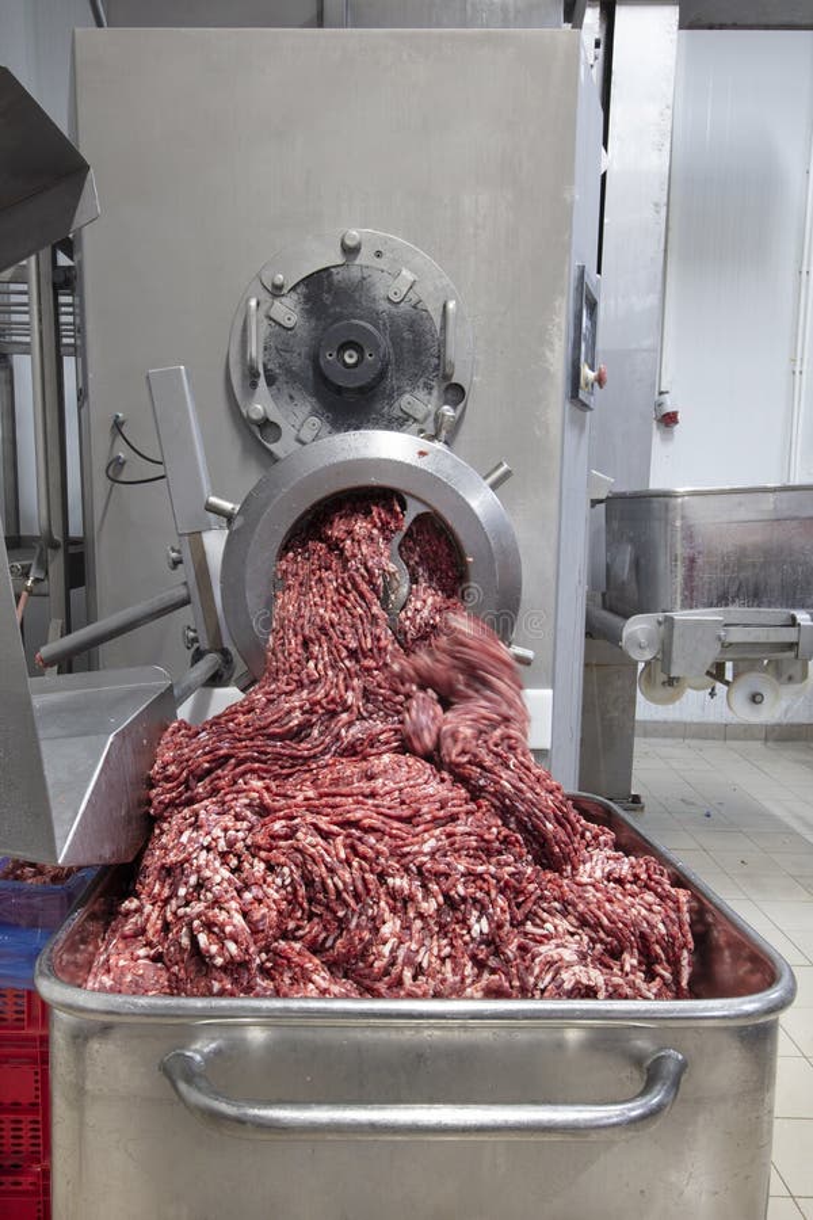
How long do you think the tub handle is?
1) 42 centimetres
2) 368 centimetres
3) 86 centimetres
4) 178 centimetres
1
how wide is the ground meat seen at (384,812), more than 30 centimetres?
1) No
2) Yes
2
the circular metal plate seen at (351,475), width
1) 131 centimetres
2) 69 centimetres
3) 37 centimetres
3
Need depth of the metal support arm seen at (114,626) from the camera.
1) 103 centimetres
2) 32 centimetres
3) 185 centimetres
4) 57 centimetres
3
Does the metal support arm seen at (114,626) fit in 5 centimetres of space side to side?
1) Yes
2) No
1
